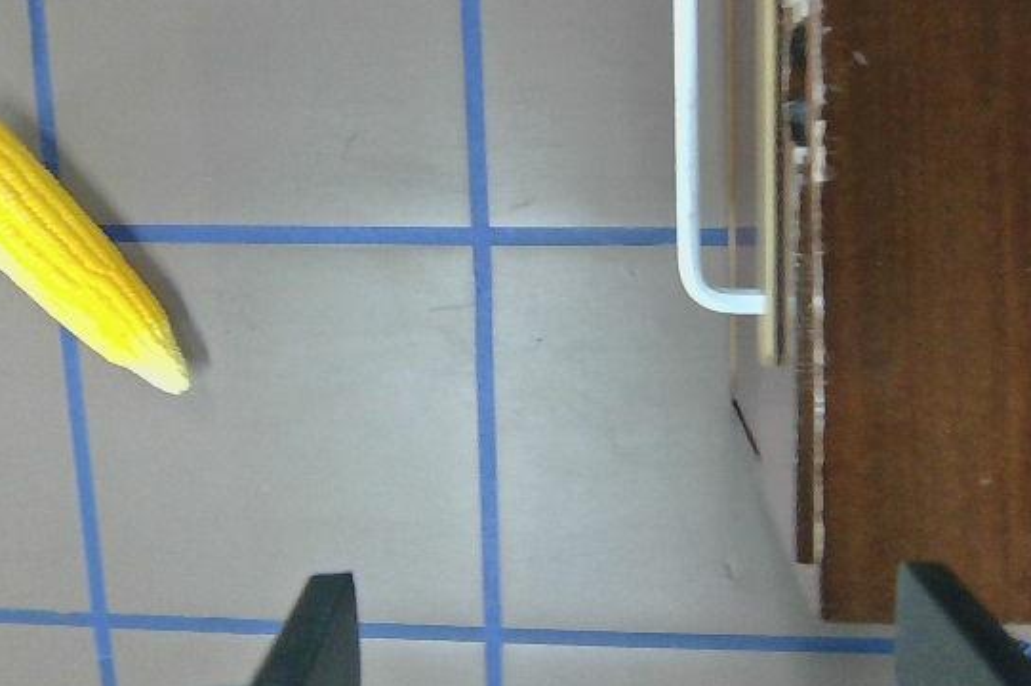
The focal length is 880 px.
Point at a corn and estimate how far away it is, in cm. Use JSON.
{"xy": [10, 204], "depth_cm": 45.8}
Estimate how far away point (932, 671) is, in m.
0.131
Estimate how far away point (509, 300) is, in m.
0.491
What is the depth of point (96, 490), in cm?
52.9
